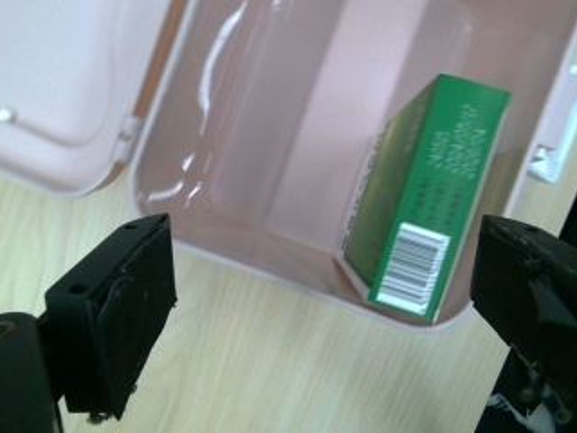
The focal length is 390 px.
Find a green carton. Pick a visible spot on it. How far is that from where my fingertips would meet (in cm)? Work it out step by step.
Where the fingertips would meet: at (321, 242), depth: about 11.4 cm
Green carton: at (421, 204), depth: about 15.0 cm
Ahead = object depth - fingertip depth = 15.0 - 11.4 = 3.6 cm
Right of the fingertips: about 4.1 cm
Down from the fingertips: about -1.2 cm
Total distance = sqrt(ahead^2 + right^2 + down^2) = sqrt(3.6^2 + 4.1^2 + (-1.2)^2) = 5.6 cm
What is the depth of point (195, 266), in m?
0.30
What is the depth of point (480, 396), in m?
0.30
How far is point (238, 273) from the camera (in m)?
0.30
